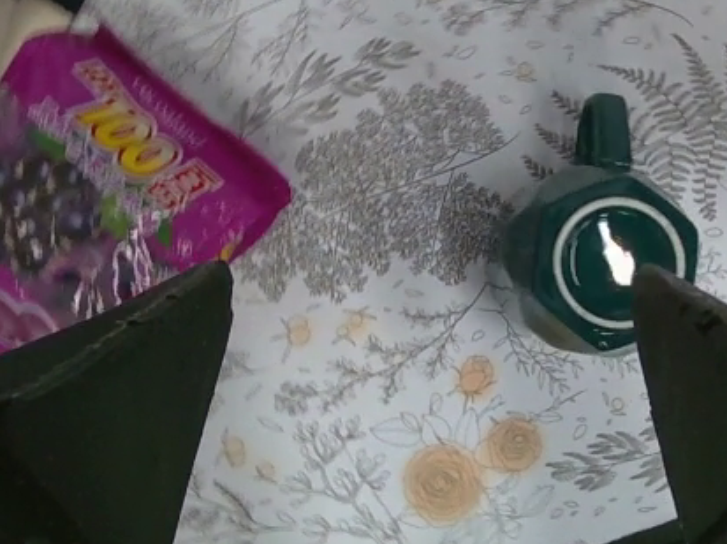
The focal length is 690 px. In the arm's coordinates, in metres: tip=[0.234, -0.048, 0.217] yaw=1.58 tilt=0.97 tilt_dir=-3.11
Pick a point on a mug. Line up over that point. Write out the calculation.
Mug: at (595, 222)
Where the gripper would land: (444, 267)
Error right in the picture ≈ 0.055 m
Error up in the picture ≈ 0.017 m
Picture right, in the arm's axes = (cos(yaw), sin(yaw)) = (cos(1.58), sin(1.58)) = (-0.009, 1.000)
Picture up, in the arm's axes = (-sin(yaw), cos(yaw)) = (-1.000, -0.009)
Move = error right × picture right + error up × picture up = 0.055 × (-0.009, 1.000) + 0.017 × (-1.000, -0.009) = (-0.017, 0.055) m
Target = tip + move = (0.234, -0.048) + (-0.017, 0.055) = (0.217, 0.007) m
Distance to move = √((-0.017)² + 0.055²) = 0.058 m
Already lined up (within 0.02 m)? 0.058 ≥ 0.02, so no
